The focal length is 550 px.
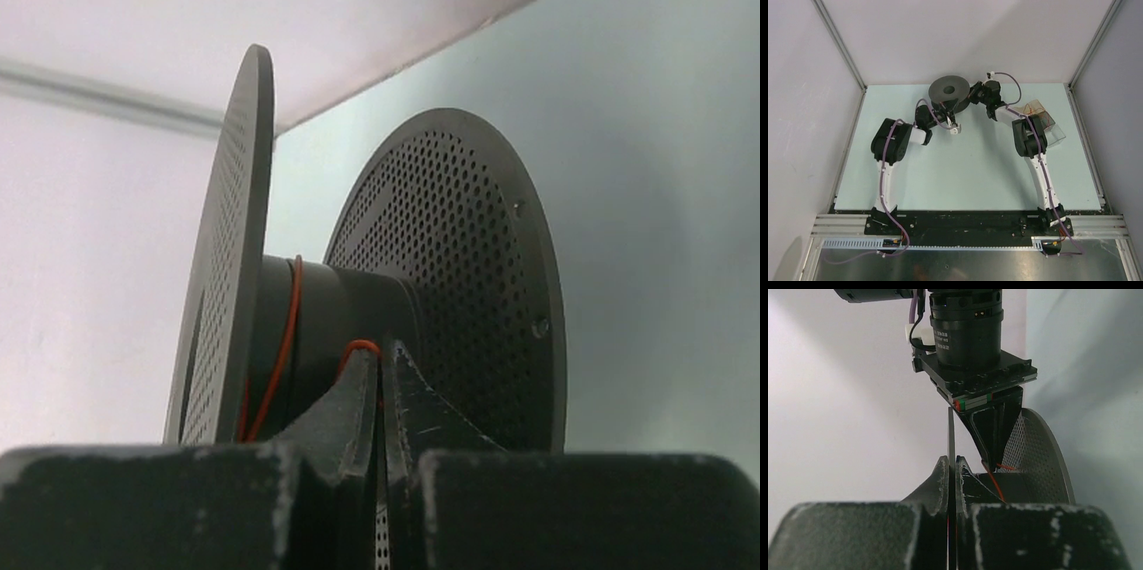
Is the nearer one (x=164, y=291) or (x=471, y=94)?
(x=471, y=94)

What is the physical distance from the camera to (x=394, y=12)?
0.971 feet

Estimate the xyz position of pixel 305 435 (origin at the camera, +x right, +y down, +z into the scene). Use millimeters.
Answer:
(-12, 23, 85)

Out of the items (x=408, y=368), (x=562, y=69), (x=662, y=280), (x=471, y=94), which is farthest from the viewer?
(x=471, y=94)

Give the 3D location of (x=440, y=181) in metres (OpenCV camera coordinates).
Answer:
(0.020, -0.034, 0.179)

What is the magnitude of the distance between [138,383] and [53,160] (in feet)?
0.890

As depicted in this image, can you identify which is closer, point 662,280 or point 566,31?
point 662,280

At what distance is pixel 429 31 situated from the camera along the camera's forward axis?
31.2cm

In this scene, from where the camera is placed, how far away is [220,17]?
35.5 centimetres

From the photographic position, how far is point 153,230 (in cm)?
65.3

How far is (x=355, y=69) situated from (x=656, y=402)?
30.9 centimetres

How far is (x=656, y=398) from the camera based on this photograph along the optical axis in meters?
0.174

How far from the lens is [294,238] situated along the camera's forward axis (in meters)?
0.539

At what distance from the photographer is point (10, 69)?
552 mm

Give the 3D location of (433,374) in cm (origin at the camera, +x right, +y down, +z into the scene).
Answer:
(1.6, 2.8, 17.1)

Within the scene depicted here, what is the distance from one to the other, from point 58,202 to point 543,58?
22.27 inches

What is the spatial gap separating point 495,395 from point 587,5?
6.85 inches

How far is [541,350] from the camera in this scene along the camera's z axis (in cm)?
13.1

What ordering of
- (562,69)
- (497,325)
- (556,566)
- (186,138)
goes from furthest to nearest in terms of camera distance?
(186,138) > (562,69) > (497,325) > (556,566)

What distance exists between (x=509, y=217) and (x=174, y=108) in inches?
22.42

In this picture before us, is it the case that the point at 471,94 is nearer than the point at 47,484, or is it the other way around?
the point at 47,484

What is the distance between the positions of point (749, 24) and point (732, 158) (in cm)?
4.1

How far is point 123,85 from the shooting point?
1.813 feet
